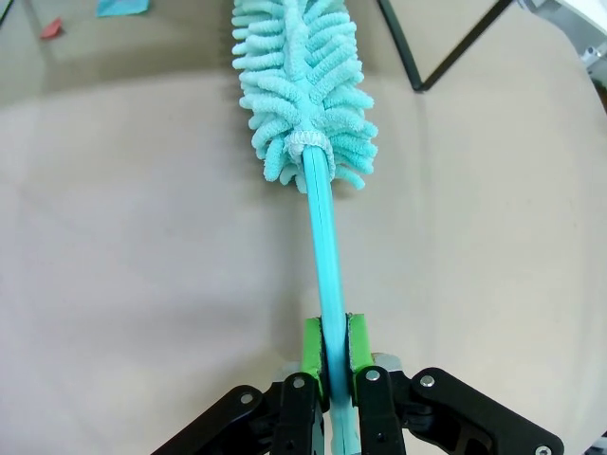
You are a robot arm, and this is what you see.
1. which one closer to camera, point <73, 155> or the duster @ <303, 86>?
the duster @ <303, 86>
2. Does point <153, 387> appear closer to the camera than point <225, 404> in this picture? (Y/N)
N
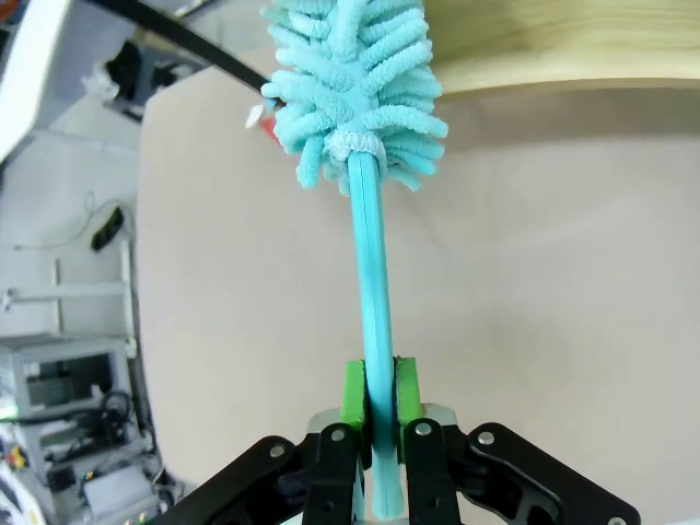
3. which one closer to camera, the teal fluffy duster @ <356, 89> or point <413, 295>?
the teal fluffy duster @ <356, 89>
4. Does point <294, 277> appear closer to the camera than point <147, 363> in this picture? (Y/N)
Y
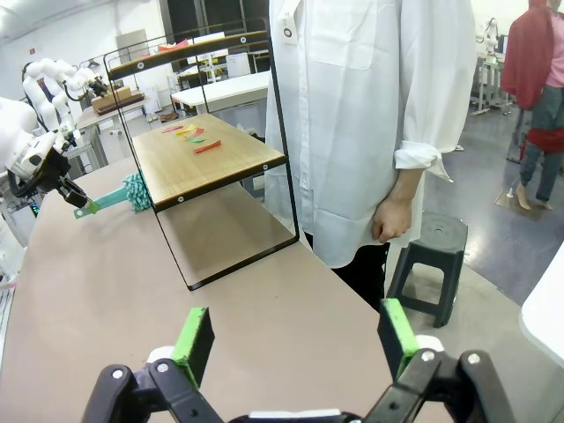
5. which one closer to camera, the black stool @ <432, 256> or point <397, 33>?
point <397, 33>
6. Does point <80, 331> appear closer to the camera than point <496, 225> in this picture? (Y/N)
Y
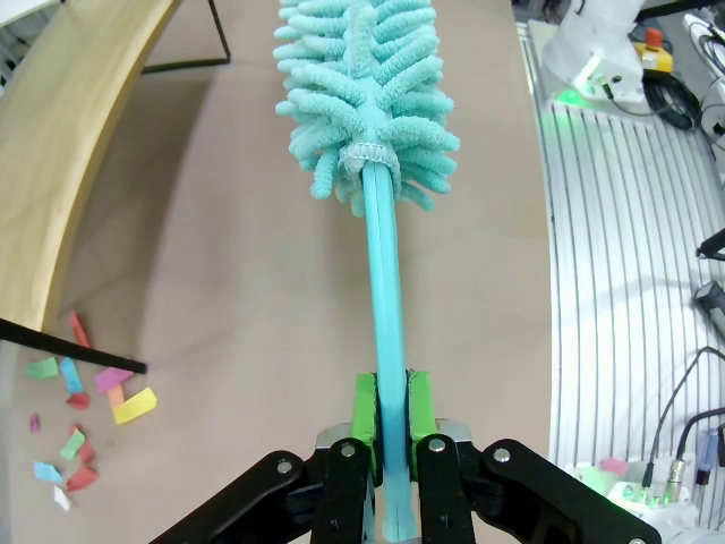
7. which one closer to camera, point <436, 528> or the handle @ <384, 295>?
point <436, 528>
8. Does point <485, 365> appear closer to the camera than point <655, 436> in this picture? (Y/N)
Y
